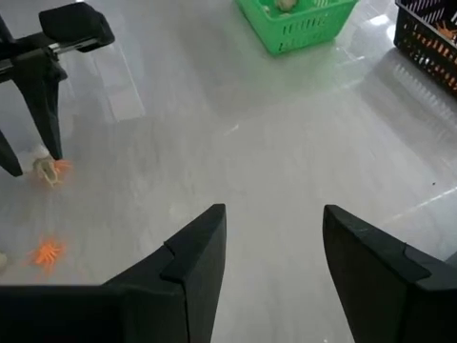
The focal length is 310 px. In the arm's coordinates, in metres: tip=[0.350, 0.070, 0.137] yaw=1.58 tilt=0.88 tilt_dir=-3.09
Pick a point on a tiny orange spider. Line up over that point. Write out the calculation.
Tiny orange spider: at (46, 255)
Where the gripper would land: (275, 290)
Gap right in the image ≈ -0.183 m
Gap up in the image ≈ 0.025 m
Image right, in the arm's axes = (cos(yaw), sin(yaw)) = (cos(1.58), sin(1.58)) = (-0.009, 1.000)
Image up, in the arm's axes = (-sin(yaw), cos(yaw)) = (-1.000, -0.009)
Move = gap right · image right + gap up · image up = -0.183 · (-0.009, 1.000) + 0.025 · (-1.000, -0.009) = (-0.023, -0.183) m
Goal = tip + move = (0.350, 0.070) + (-0.023, -0.183) = (0.327, -0.113) m
Length of the move = √((-0.023)² + (-0.183)²) = 0.184 m
Lined up to begin with (within 0.02 m)? 0.184 ≥ 0.02, so no
